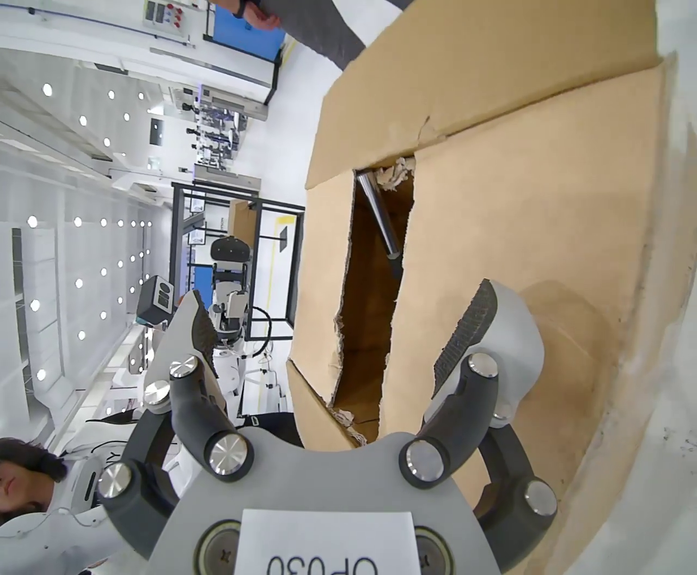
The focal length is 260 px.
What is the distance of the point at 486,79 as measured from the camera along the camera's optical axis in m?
0.12

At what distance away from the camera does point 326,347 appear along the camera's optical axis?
275 mm

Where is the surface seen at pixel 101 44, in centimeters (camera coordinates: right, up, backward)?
(-263.4, 265.1, -263.0)

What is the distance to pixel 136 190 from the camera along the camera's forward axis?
545.1 cm

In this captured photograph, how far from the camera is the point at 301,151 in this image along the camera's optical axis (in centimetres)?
282.4

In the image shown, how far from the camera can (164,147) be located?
5.02 meters

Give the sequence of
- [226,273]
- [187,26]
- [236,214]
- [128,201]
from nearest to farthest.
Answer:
1. [226,273]
2. [236,214]
3. [187,26]
4. [128,201]

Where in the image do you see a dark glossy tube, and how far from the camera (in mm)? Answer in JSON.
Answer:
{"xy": [381, 222], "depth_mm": 242}

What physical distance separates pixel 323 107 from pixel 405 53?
5.96 inches

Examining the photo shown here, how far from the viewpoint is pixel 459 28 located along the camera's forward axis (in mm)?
131

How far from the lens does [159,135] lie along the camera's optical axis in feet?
16.15

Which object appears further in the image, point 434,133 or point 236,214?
point 236,214

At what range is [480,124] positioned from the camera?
0.13 metres

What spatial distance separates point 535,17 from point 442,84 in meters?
0.05

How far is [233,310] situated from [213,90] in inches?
184.56

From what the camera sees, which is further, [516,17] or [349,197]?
[349,197]

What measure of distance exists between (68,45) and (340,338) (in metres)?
4.51

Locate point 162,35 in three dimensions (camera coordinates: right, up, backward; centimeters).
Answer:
(-206.4, 292.1, -288.1)
